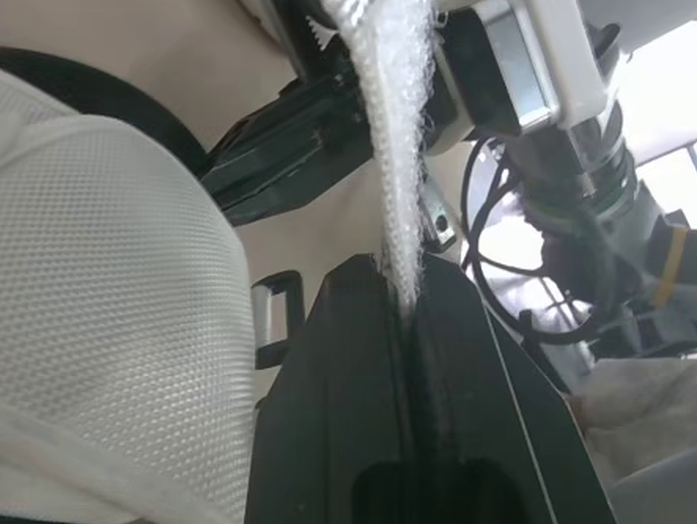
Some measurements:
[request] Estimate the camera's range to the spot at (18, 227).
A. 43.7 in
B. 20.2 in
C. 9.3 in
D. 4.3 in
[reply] D
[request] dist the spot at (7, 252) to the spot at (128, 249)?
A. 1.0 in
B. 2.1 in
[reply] A
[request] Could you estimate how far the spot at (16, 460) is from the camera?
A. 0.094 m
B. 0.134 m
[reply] A
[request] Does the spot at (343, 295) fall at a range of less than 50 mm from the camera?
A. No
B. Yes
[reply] A
